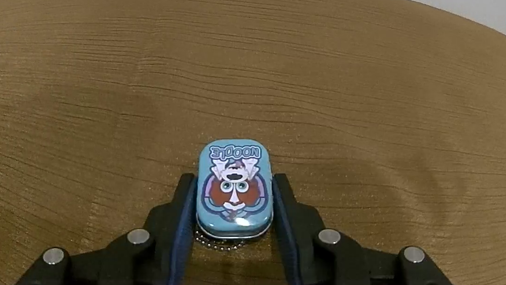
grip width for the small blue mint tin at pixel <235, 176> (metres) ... 0.029
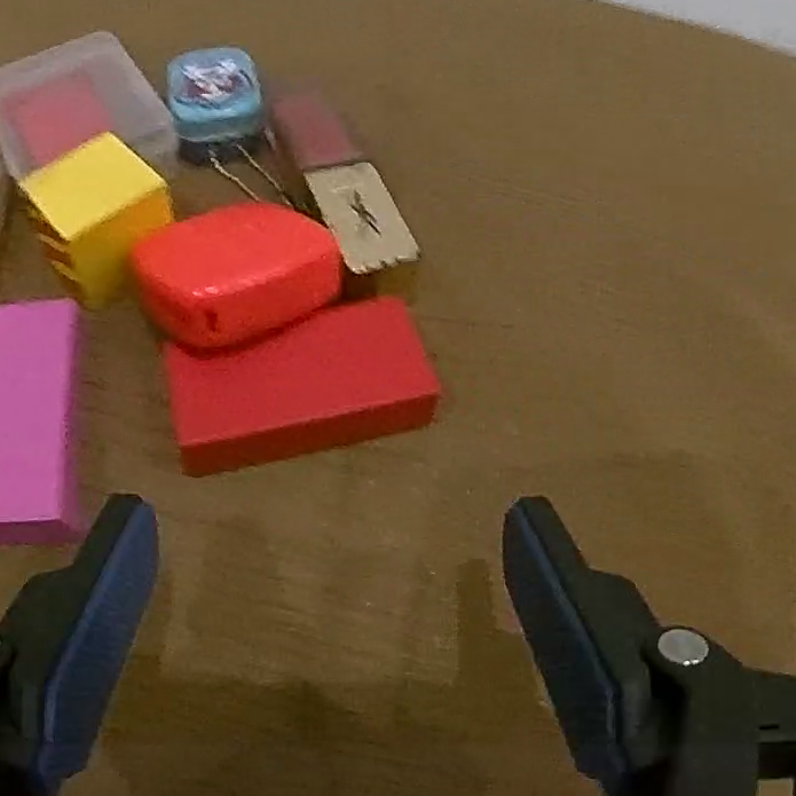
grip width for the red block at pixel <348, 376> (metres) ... 0.031
